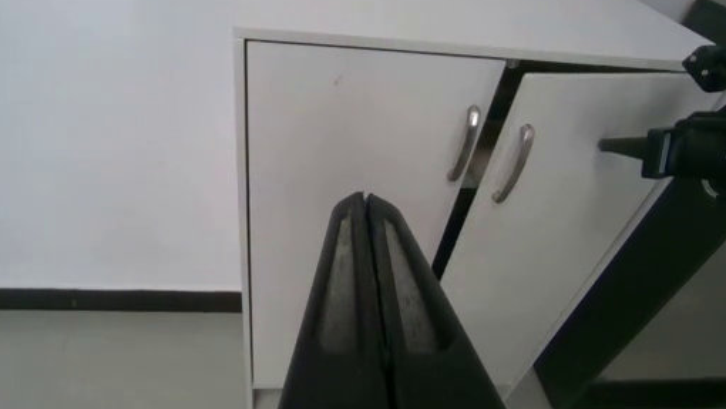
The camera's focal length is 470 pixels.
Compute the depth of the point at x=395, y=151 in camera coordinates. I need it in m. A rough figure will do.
0.46 m

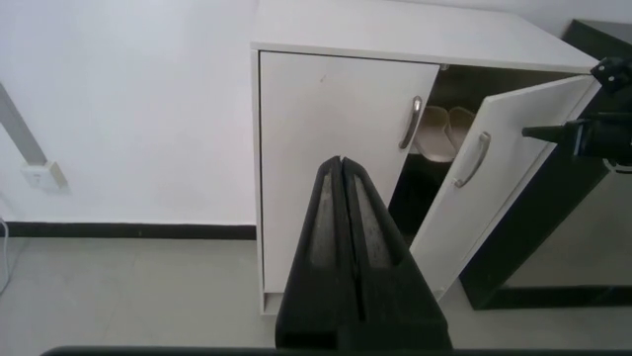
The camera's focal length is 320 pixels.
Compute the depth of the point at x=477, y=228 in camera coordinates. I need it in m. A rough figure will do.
0.65 m

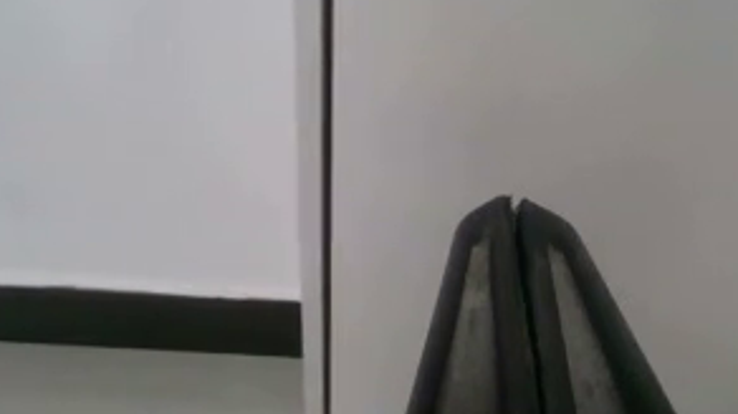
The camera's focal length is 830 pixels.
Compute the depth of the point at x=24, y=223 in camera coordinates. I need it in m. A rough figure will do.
0.67 m

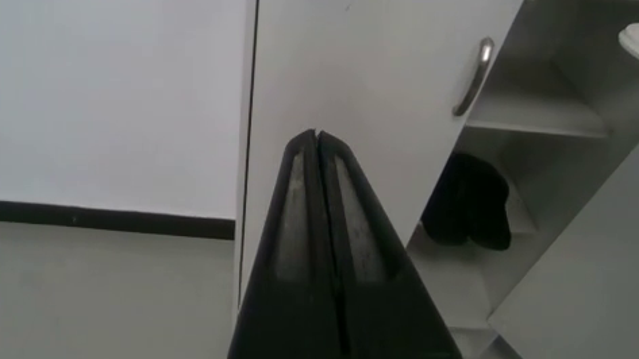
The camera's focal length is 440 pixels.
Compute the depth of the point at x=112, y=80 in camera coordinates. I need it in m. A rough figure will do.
0.70 m

